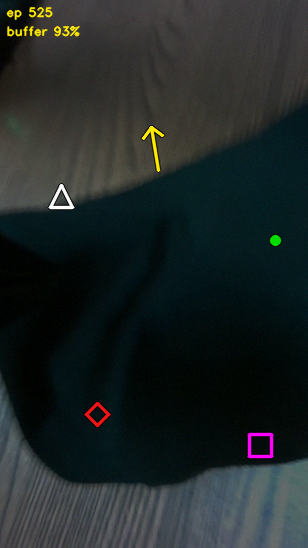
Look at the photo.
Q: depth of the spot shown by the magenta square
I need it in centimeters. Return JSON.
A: {"result_cm": 14.0}
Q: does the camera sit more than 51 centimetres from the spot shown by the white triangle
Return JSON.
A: {"result": false}
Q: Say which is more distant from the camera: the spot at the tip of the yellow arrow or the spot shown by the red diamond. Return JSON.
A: {"result": "spot at the tip of the yellow arrow"}
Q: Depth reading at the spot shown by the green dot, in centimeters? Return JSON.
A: {"result_cm": 17.2}
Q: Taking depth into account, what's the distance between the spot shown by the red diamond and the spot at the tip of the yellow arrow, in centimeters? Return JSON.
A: {"result_cm": 20.7}
